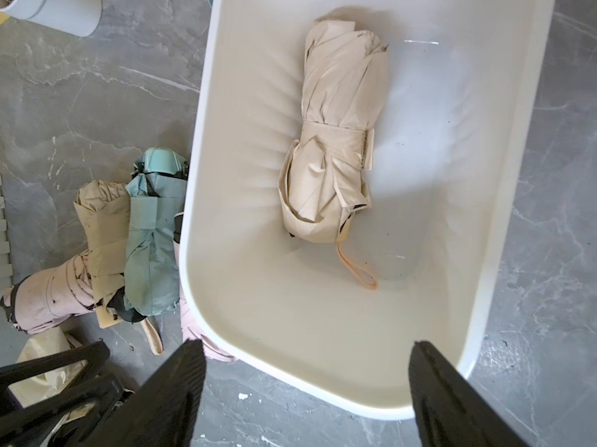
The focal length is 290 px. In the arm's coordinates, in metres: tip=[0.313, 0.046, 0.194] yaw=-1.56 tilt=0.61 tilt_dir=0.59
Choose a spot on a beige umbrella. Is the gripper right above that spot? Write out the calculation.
Beige umbrella: at (322, 185)
Where the gripper would land: (374, 258)
Gap right in the image ≈ -0.032 m
Gap up in the image ≈ 0.061 m
Image right, in the arm's axes = (cos(yaw), sin(yaw)) = (cos(-1.56), sin(-1.56)) = (0.011, -1.000)
Image up, in the arm's axes = (-sin(yaw), cos(yaw)) = (1.000, 0.011)
Move = gap right · image right + gap up · image up = -0.032 · (0.011, -1.000) + 0.061 · (1.000, 0.011) = (0.061, 0.033) m
New position = tip + move = (0.313, 0.046) + (0.061, 0.033) = (0.374, 0.079) m
Length of the move = √(0.061² + 0.033²) = 0.069 m
Lined up (within 0.02 m)? 0.069 ≥ 0.02, so no
